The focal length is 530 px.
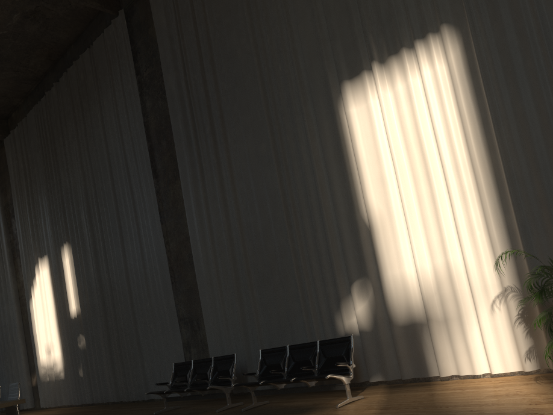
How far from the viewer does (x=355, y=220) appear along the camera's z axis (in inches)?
306

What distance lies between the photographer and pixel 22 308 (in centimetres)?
1686

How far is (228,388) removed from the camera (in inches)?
319

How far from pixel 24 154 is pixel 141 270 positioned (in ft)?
23.1

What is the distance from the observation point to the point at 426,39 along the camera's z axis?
719 cm

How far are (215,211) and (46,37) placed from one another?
7.48 meters

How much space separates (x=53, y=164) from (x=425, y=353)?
38.6 ft

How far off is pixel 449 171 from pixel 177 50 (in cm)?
637

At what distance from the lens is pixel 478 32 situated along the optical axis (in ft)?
22.1

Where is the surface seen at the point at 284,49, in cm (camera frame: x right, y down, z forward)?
(13, -252, 891)

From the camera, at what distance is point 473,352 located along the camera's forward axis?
645 centimetres

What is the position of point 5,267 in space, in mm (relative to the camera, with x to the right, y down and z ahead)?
(-9020, 1994, 17404)

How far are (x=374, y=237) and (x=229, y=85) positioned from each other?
162 inches

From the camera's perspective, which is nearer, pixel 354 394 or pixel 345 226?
pixel 354 394

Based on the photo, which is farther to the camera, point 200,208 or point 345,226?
point 200,208

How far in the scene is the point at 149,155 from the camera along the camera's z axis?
1186 centimetres

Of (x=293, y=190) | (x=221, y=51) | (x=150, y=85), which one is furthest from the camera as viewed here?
(x=150, y=85)

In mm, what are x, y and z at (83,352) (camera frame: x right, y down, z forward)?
(-5083, 3800, 13523)

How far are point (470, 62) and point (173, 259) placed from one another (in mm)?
6949

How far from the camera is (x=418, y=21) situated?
7286mm

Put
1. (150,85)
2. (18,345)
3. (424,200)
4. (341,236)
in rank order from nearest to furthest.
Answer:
(424,200) < (341,236) < (150,85) < (18,345)

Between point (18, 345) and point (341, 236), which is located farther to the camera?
point (18, 345)

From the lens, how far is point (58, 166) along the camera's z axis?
48.2 ft
